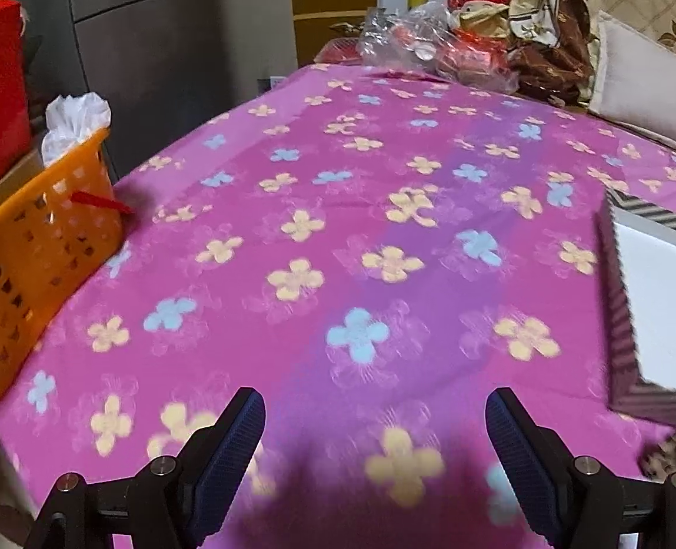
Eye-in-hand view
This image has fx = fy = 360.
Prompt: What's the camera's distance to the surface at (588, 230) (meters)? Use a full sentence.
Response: The estimated depth of the surface at (588, 230) from the camera is 0.288 meters.

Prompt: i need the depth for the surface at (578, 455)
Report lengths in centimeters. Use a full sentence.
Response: The surface at (578, 455) has a depth from the camera of 15.0 centimeters.

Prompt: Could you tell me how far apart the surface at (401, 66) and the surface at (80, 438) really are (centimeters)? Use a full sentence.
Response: Going straight from the surface at (401, 66) to the surface at (80, 438) covers 84.2 centimeters.

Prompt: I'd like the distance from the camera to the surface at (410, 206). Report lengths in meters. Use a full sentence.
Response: Measured from the camera, the surface at (410, 206) is 0.325 meters away.

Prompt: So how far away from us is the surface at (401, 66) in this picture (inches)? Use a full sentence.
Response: The estimated depth of the surface at (401, 66) from the camera is 28.0 inches.

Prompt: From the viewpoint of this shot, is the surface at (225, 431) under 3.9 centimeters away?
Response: no

